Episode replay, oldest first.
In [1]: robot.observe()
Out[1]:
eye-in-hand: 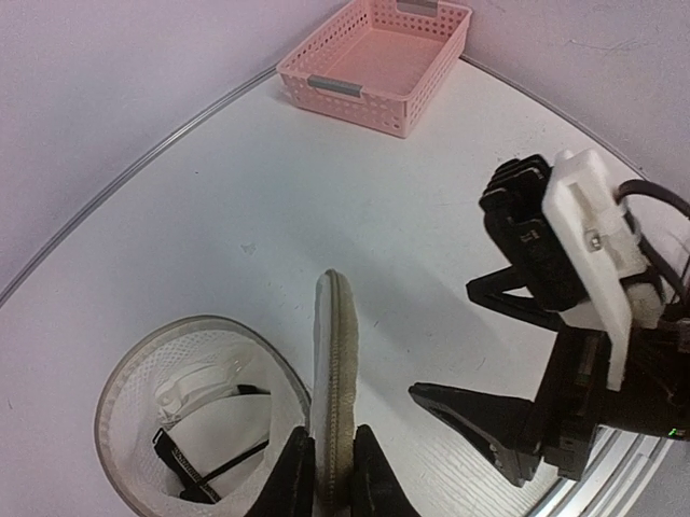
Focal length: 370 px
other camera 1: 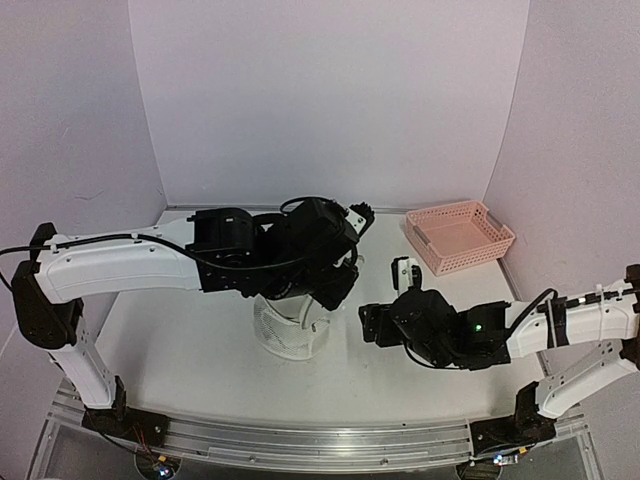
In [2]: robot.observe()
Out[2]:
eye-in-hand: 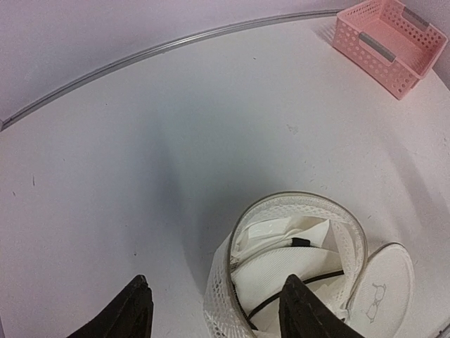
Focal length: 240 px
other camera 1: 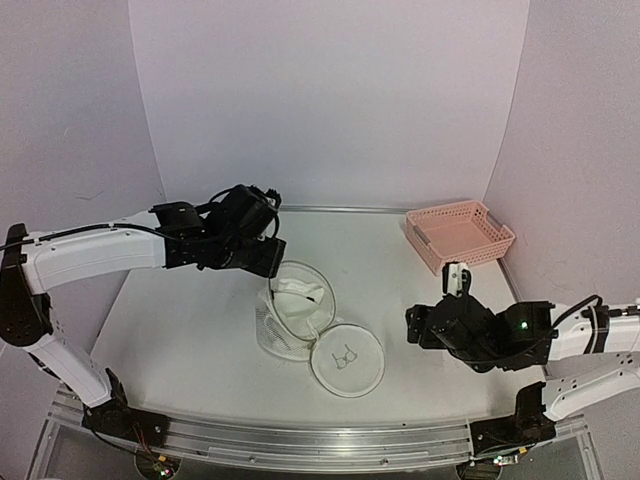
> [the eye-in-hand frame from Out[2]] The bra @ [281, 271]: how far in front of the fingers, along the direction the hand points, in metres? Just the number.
0.089
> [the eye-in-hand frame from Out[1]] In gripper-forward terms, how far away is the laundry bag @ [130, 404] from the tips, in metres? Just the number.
0.111
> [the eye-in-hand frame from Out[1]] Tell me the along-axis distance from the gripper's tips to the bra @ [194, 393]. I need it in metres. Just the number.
0.145
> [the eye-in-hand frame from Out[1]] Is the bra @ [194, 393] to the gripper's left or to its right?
left
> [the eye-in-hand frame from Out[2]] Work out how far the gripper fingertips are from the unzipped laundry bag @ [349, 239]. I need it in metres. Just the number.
0.167
